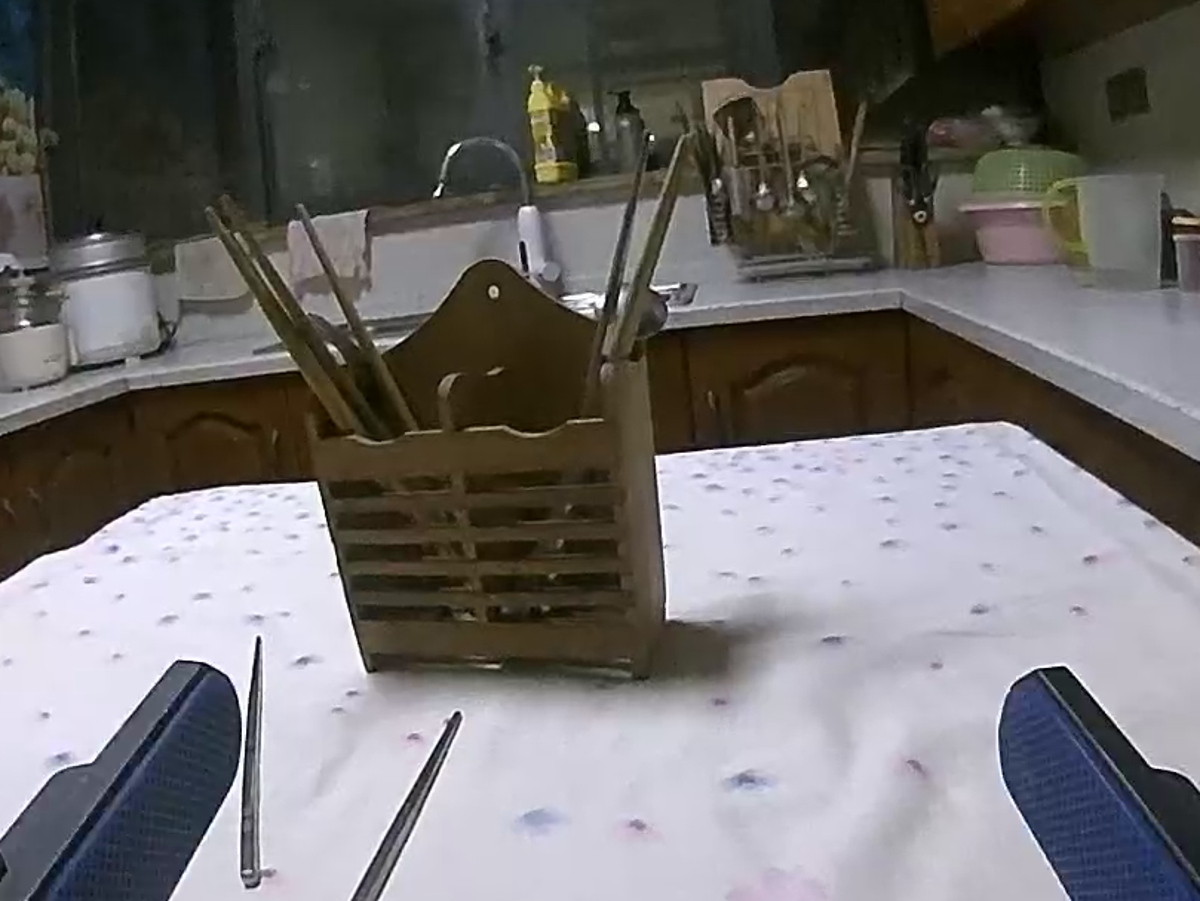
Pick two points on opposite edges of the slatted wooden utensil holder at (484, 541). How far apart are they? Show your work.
Physical size ≈ 18.8 cm
Edge pixels: (469, 272), (499, 667)
Size in pixels = √((499 - 469)² + (667 - 272)²) = 396 px
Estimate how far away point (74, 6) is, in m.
2.173
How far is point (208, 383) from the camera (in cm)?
155.5
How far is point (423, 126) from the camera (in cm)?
215.0
